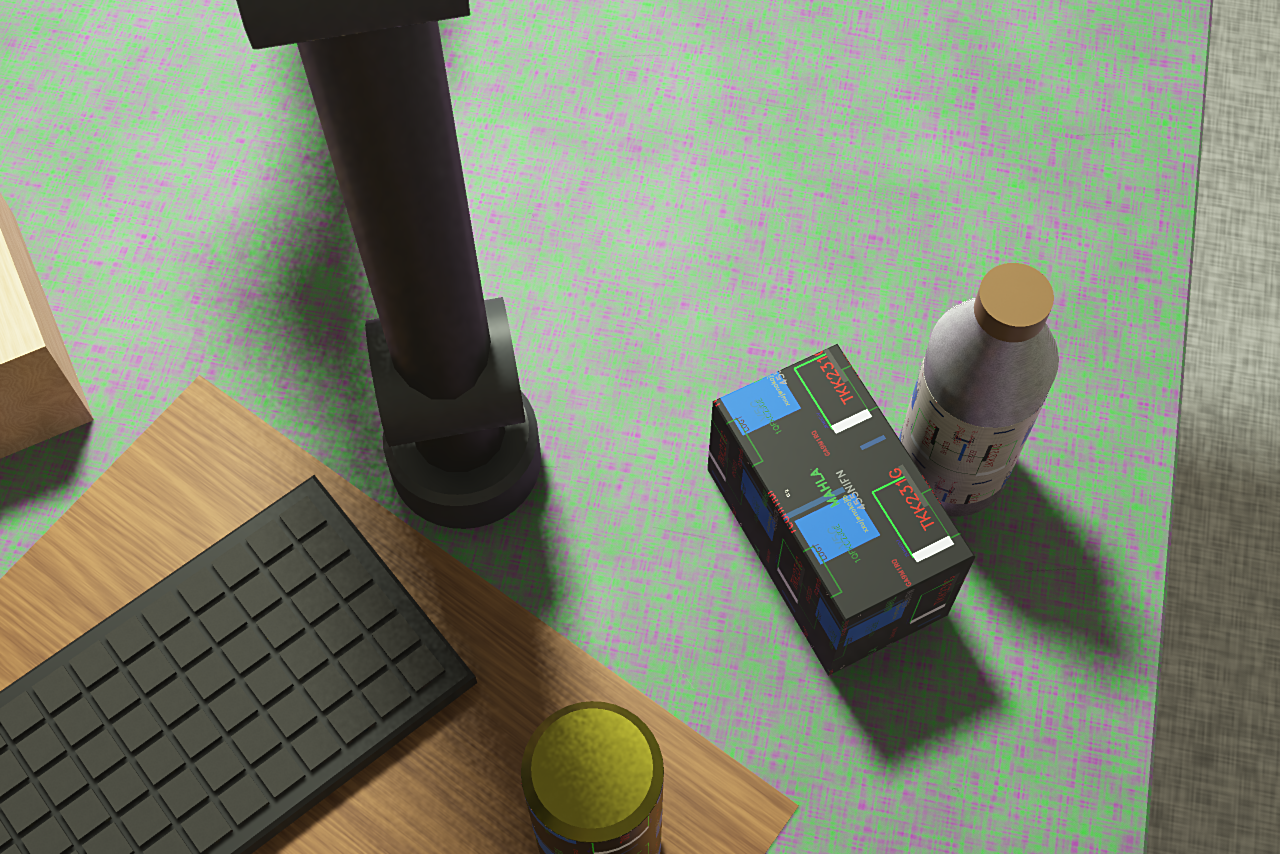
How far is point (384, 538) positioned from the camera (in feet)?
2.629

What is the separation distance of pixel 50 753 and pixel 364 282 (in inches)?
11.02

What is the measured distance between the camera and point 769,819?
741 millimetres

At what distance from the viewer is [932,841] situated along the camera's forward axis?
0.737 metres

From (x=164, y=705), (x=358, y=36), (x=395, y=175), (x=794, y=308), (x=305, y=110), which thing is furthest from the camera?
(x=305, y=110)

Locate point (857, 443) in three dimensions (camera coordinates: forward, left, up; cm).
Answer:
(74.1, -9.7, -0.7)

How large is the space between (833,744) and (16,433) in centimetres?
41.8

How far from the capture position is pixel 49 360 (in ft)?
2.539

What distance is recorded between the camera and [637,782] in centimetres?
61.3

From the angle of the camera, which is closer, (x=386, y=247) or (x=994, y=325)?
(x=386, y=247)

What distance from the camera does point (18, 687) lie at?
754 mm

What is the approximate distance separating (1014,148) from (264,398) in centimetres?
41.9

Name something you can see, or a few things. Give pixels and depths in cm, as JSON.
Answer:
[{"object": "bottle", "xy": [982, 388], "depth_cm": 70.0}, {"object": "box", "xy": [835, 508], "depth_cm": 72.7}]

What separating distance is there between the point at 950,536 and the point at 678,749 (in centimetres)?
15.6

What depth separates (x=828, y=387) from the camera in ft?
2.473

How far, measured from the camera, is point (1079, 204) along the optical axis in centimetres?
88.7

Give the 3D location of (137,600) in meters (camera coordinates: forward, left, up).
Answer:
(0.773, 0.233, -0.080)

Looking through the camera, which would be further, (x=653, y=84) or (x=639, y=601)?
(x=653, y=84)
